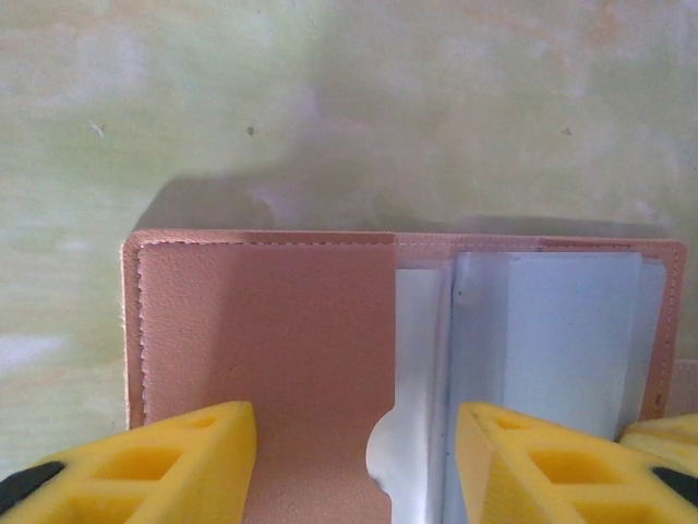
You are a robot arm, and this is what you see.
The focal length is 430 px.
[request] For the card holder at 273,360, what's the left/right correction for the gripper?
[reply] Should be 1.8 cm to the left.
